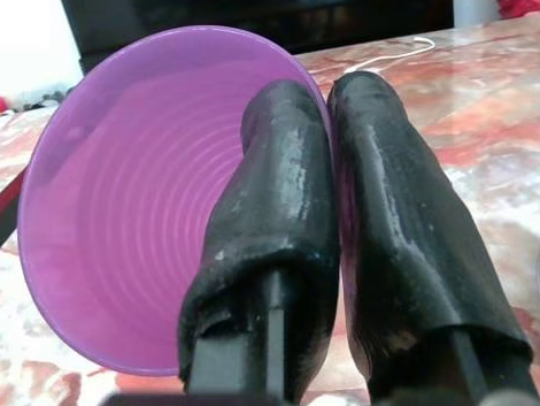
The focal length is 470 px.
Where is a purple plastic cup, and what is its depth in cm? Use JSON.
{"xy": [137, 155], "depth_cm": 11.7}
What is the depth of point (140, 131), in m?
0.117
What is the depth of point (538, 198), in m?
0.348
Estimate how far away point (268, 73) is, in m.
0.112
